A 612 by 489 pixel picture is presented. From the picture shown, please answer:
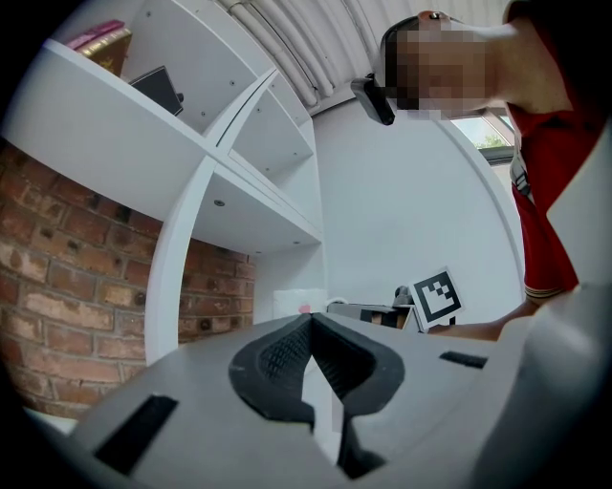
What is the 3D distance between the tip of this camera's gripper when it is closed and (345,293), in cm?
58.3

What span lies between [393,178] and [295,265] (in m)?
0.731

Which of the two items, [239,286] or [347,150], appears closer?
[239,286]

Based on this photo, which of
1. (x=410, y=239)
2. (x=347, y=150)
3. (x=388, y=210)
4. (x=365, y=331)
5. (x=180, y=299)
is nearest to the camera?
(x=365, y=331)

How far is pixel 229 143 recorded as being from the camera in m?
0.148

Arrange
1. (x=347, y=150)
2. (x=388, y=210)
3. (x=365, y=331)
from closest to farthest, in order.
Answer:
(x=365, y=331)
(x=388, y=210)
(x=347, y=150)

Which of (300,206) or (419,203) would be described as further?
(419,203)

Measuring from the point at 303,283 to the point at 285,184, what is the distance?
1.131 ft

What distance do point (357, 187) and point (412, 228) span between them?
376 mm

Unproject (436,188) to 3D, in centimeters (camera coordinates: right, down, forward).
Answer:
(64.5, -27.7, 55.4)

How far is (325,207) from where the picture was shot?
0.827 metres

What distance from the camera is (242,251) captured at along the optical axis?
15.07 inches

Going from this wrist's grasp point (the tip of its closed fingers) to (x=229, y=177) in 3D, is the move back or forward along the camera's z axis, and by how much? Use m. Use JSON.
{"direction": "forward", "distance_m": 0.035}

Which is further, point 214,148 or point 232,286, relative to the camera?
point 232,286

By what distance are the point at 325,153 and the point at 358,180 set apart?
403 millimetres

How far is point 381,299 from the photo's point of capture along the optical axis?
22.11 inches

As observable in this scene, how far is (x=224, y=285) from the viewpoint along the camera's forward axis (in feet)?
1.343

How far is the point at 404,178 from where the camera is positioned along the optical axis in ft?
2.139

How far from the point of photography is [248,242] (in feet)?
1.048

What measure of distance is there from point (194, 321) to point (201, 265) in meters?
0.158

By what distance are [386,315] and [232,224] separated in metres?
0.284

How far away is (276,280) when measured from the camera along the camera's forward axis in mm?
374

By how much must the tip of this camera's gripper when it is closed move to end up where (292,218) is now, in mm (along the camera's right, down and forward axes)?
(-35, -98, 137)

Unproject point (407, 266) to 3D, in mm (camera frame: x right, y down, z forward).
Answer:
(432, 100, 546)

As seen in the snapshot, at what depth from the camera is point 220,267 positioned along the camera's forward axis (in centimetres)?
41.0

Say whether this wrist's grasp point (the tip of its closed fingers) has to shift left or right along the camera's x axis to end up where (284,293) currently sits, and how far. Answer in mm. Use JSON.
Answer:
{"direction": "left", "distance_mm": 45}

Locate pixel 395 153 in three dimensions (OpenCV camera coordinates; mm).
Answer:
(535, -555, 716)
